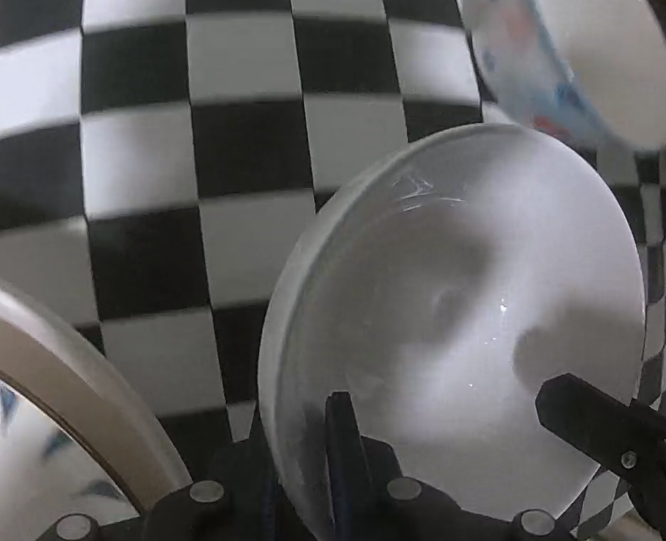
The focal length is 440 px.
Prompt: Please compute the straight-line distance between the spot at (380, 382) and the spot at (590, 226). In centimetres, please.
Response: 8.9

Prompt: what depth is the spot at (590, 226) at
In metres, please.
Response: 0.124

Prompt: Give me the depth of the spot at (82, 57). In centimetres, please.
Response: 13.9

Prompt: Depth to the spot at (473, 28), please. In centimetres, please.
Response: 19.9

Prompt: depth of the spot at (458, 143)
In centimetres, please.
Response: 10.6

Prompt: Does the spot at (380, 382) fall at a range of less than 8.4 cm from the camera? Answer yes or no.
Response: no

